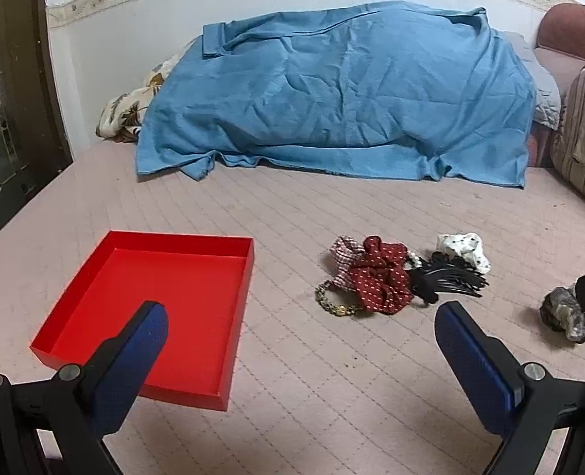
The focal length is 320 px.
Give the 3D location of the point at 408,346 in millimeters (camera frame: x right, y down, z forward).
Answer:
(126, 122, 320)

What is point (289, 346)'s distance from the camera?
328 millimetres

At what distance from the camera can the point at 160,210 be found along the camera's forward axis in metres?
0.551

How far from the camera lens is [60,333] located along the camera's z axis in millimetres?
306

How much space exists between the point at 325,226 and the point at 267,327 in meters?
0.213

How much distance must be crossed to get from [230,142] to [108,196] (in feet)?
1.001

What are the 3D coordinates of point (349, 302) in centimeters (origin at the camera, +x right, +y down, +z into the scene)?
(7.0, 8.1, 37.9)

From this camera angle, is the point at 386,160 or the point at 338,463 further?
the point at 386,160

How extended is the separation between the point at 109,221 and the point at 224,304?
0.321 meters

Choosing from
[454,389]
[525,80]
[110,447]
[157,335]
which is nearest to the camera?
[157,335]

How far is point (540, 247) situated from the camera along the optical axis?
429 millimetres

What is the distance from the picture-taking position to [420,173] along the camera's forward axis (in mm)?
640

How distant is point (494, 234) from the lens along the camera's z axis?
0.468 metres

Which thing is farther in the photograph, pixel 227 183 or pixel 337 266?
pixel 227 183

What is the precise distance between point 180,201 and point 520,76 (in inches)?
33.31

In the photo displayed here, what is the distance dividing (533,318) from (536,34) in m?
1.045

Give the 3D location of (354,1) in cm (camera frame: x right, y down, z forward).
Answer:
(18.5, -71.7, 75.6)

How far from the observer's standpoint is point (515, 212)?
0.517 m

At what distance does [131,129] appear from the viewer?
29.59 inches

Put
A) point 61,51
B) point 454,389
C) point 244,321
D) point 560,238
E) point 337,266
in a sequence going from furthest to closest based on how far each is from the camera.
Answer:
point 61,51 → point 560,238 → point 337,266 → point 244,321 → point 454,389

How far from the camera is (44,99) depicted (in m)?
0.857

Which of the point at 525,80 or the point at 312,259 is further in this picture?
the point at 525,80

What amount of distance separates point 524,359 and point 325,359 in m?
0.238
